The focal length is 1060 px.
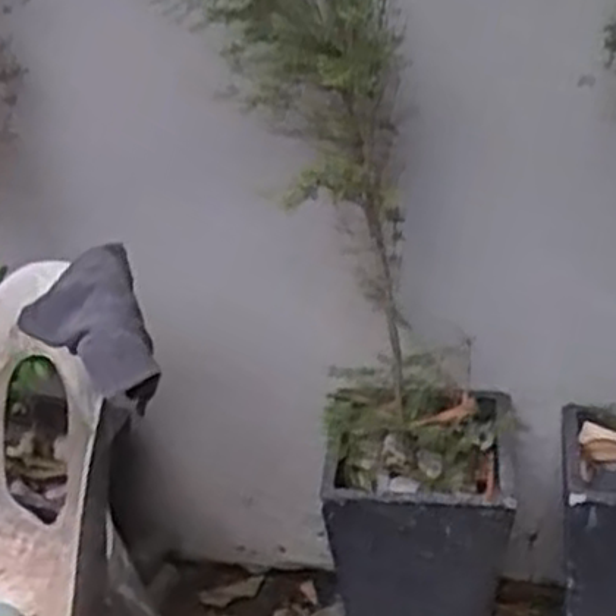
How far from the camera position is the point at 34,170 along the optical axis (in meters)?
1.912

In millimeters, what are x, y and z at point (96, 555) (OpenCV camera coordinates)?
(-266, 310, 1334)

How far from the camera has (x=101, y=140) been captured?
70.43 inches

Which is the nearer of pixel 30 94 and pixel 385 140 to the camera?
pixel 385 140

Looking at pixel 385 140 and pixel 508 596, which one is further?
pixel 508 596

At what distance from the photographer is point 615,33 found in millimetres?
1410

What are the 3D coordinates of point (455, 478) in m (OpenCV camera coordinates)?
(0.241, 0.279, 1.721)

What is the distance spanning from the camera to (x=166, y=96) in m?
1.637

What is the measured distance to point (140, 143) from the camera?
1738mm

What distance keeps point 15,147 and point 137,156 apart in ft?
0.977

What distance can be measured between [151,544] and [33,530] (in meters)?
0.573

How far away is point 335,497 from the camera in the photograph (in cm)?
163.2

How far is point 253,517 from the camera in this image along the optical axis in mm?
2017

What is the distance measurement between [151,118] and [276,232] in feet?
0.909

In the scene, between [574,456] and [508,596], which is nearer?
[574,456]

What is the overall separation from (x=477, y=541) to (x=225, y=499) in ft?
2.029

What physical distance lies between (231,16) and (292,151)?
0.205 metres

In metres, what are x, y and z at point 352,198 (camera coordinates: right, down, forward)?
(0.064, -0.156, 1.502)

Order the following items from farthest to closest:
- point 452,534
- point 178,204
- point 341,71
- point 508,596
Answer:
point 508,596 → point 178,204 → point 452,534 → point 341,71

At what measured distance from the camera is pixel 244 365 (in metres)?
1.827

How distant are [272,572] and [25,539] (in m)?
0.626

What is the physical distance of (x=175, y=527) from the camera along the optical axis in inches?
84.60

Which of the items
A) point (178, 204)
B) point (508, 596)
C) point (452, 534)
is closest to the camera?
point (452, 534)
